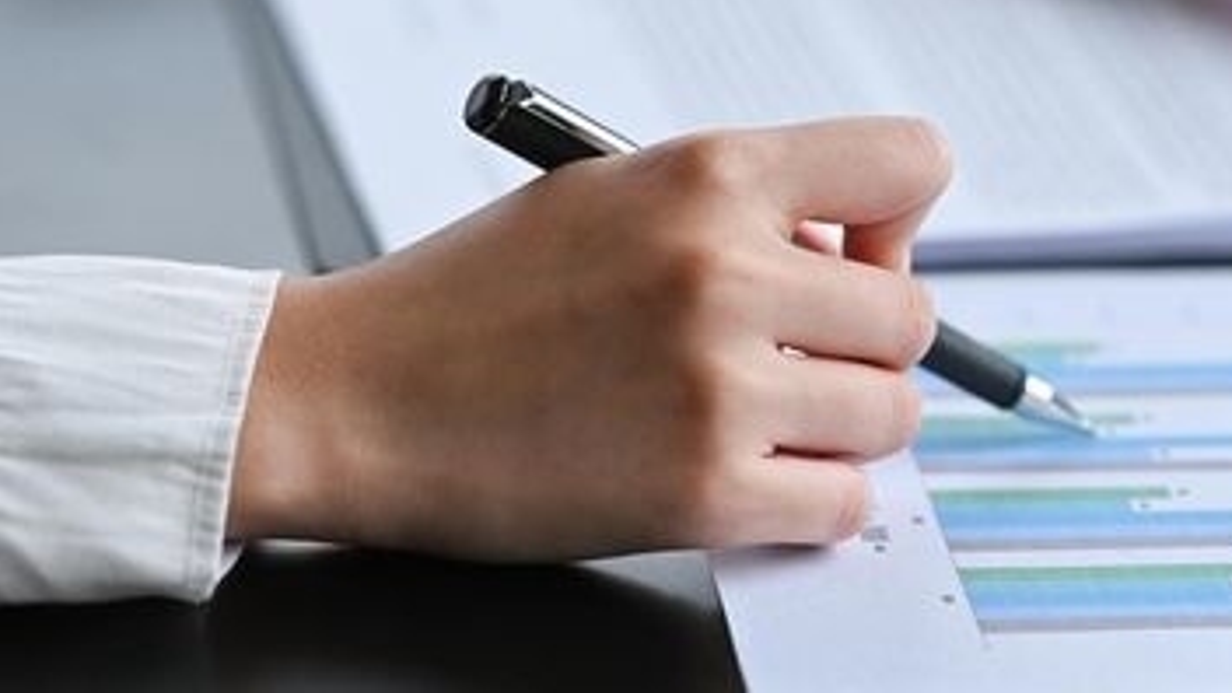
What is the distance between the camera and the black pen @ x=579, y=134?
[A] 598 mm
[B] 940 mm
[B] 940 mm

